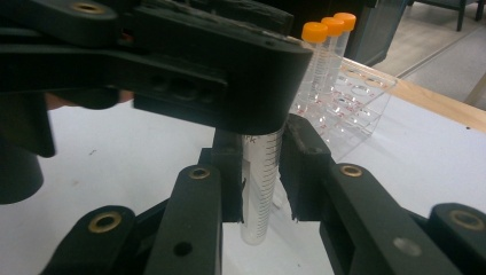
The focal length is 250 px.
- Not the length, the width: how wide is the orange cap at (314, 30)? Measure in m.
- Something like 0.021 metres.
